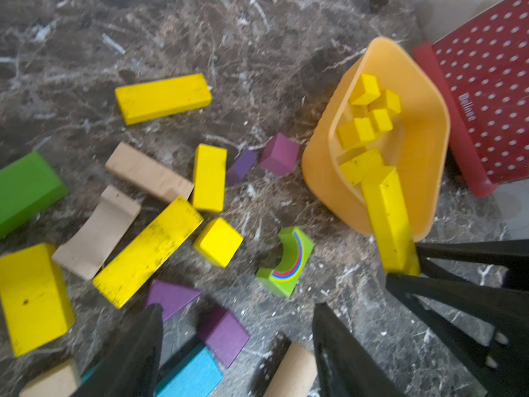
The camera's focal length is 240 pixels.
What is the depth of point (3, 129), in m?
0.196
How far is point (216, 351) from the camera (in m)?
0.192
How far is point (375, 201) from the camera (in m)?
0.172
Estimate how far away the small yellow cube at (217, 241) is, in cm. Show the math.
True size ~ 3.4 cm
Endpoints: (204, 229), (233, 255)
Size in pixels = sqrt((233 - 204)**2 + (255 - 229)**2) = 39 px
Depth = focal length * true size / size in pixels = 240 * 3.4 / 39 = 20.9 cm
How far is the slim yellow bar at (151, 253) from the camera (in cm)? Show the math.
True size ~ 3.0 cm
Endpoints: (135, 238), (162, 264)
Size in pixels = sqrt((162 - 135)**2 + (264 - 238)**2) = 37 px
Depth = focal length * true size / size in pixels = 240 * 3.0 / 37 = 19.5 cm
